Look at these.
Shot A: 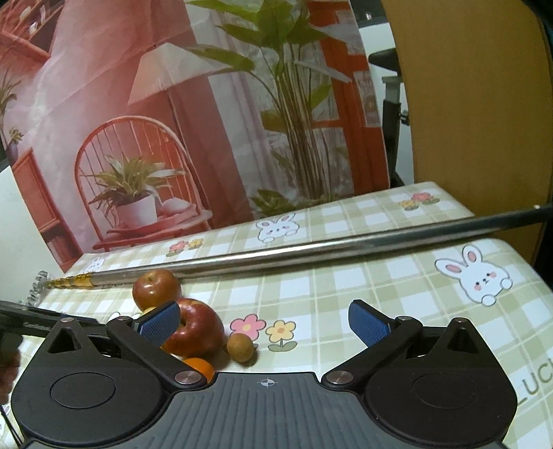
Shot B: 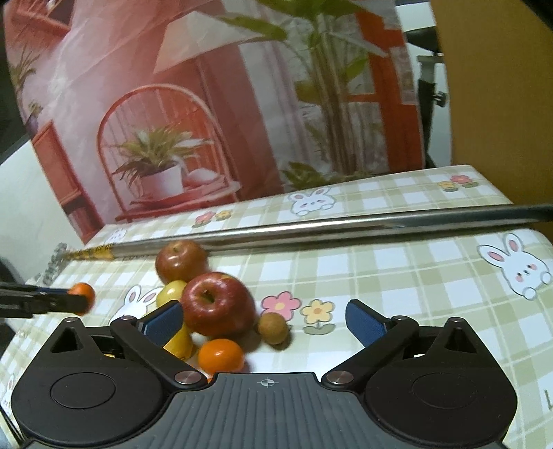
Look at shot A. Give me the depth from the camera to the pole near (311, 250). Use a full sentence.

The distance from the camera to the pole near (311, 250) is 32 centimeters.

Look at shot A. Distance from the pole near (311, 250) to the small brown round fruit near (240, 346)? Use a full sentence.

The distance from the small brown round fruit near (240, 346) to the pole near (311, 250) is 15 centimeters.

